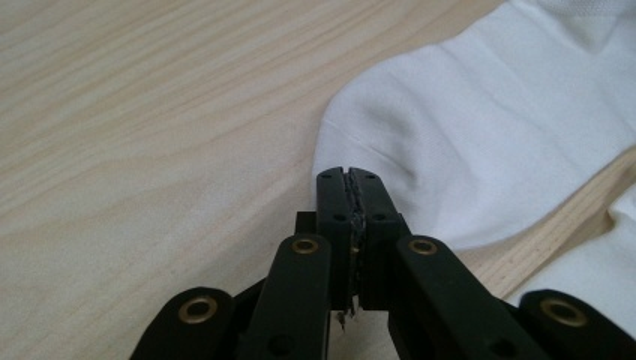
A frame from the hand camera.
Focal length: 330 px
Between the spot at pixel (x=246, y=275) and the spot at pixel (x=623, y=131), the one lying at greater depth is the spot at pixel (x=623, y=131).
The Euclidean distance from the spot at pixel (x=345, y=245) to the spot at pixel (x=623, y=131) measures 14 cm.
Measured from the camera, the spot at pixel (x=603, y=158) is 13 cm away.
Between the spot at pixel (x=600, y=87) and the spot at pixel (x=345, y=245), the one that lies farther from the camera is the spot at pixel (x=600, y=87).
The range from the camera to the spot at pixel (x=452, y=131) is 12 cm.
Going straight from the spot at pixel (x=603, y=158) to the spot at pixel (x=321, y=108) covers 12 cm.
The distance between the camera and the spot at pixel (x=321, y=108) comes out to 13 cm.
